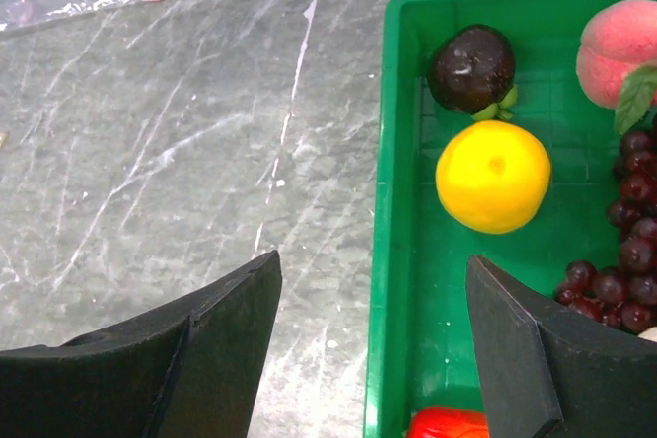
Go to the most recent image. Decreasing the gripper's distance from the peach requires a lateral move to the right.
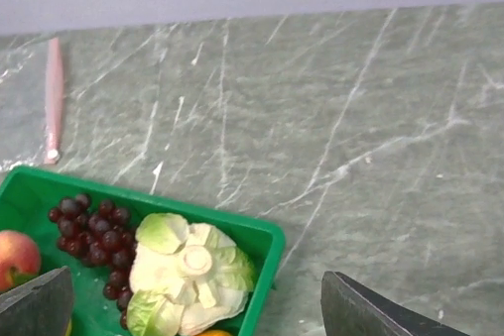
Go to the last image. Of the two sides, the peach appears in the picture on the left.
